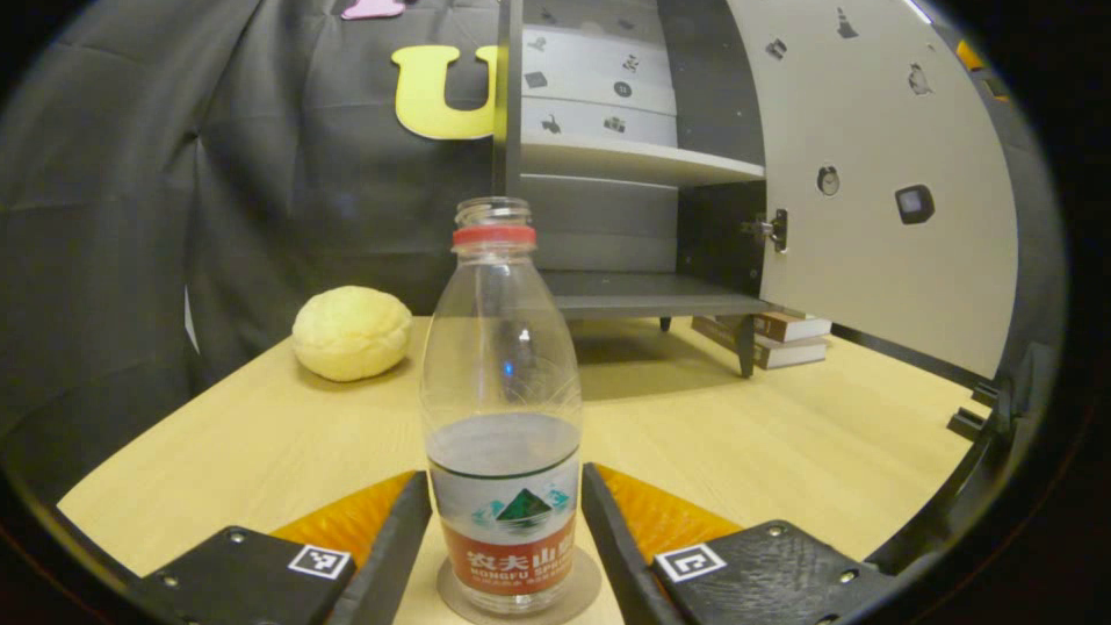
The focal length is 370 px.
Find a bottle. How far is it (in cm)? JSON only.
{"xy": [500, 379], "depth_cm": 10.9}
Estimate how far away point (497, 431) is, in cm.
10.6
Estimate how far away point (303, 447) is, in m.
0.296
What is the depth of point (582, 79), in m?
0.592
